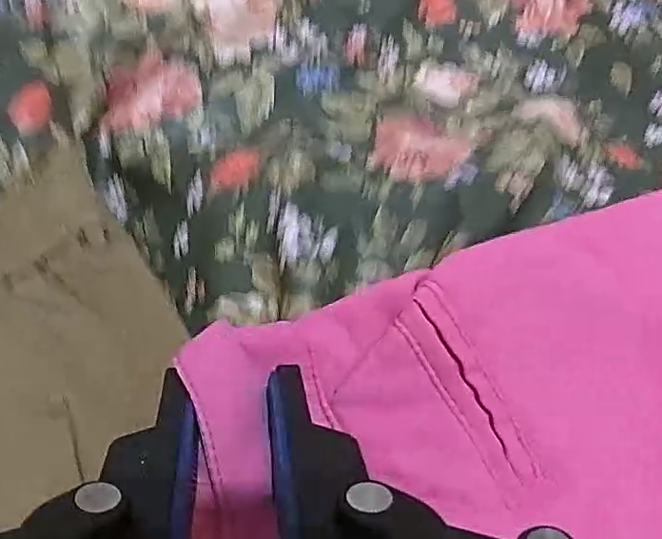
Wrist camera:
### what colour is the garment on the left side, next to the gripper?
it's a brownish tan or khaki colour.

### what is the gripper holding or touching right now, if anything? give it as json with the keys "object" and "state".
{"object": "pink garment", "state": "jaws open over it, contact unclear"}

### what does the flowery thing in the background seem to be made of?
it looks like it's made of fabric.

### Work out whether the point at <121, 501> or the pink pants at pixel <629, 387> is the more distant one.
The pink pants at pixel <629, 387>

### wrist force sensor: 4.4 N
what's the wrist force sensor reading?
4.4 N

